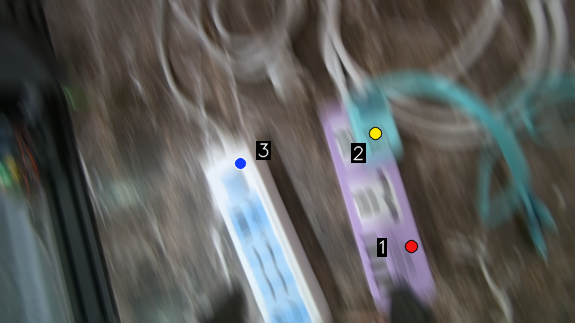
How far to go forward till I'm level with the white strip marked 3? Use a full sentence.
Depth-wise, along the approach, the white strip marked 3 lies in front of the fingers by 12.3 cm.
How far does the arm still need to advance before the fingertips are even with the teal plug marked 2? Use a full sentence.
The fingertips would come level with the teal plug marked 2 after a forward move of 7.1 cm.
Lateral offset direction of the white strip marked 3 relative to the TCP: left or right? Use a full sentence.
The side of the gripper that the white strip marked 3 is on is the left.
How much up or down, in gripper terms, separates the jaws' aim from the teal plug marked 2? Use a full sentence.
In the wrist view, the vertical jog that puts the tool tip in line with the teal plug marked 2 is 4.3 cm up.
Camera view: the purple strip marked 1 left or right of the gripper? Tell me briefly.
The purple strip marked 1 lies to the gripper's right.
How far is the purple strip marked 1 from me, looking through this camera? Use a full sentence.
The purple strip marked 1 has a depth from the camera of 17.4 cm.
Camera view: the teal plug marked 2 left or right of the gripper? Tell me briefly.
The teal plug marked 2 lies to the gripper's right.
